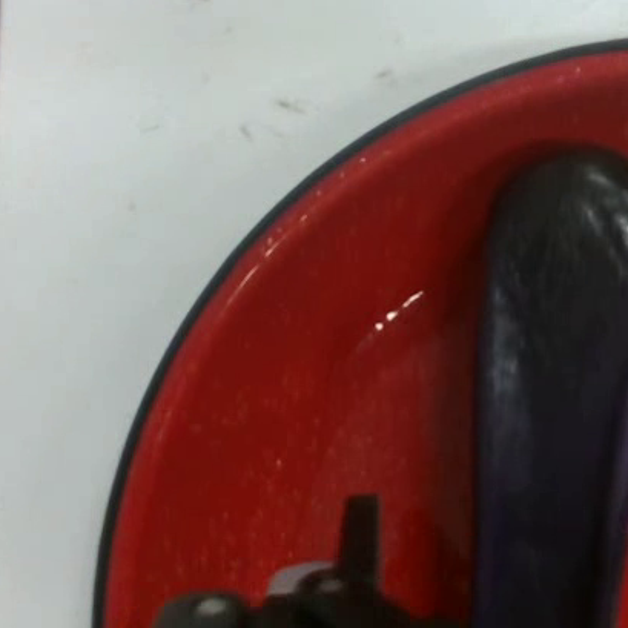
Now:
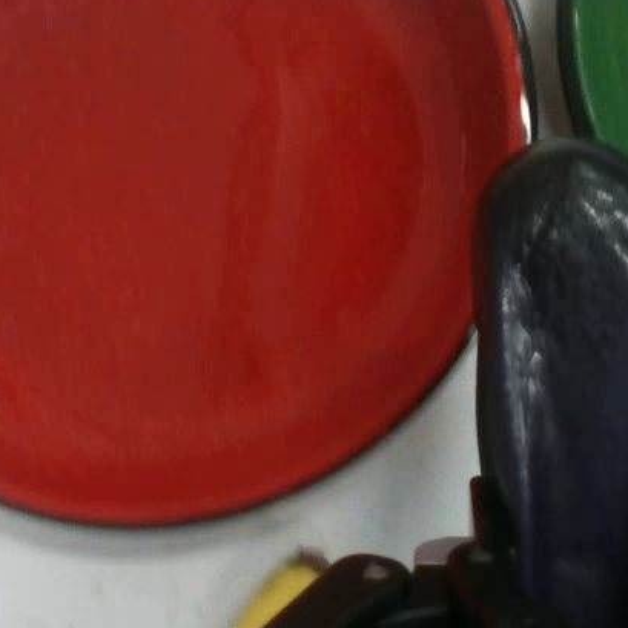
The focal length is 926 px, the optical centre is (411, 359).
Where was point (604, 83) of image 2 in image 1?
out of view
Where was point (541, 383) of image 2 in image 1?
moved
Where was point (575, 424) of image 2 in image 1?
moved
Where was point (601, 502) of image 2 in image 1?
moved
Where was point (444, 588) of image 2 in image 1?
on the gripper
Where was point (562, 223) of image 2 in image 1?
moved
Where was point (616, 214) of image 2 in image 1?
moved
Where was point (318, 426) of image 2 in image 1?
out of view
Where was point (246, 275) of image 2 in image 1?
out of view
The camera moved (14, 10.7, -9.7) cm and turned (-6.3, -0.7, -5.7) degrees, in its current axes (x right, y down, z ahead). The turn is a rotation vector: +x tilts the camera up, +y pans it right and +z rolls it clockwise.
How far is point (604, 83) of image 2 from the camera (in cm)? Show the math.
In image 1: out of view, so can't triangulate
Depth ≈ 28.7 cm
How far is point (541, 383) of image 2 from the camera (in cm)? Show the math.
In image 1: it moved, so can't triangulate
Depth ≈ 14.8 cm
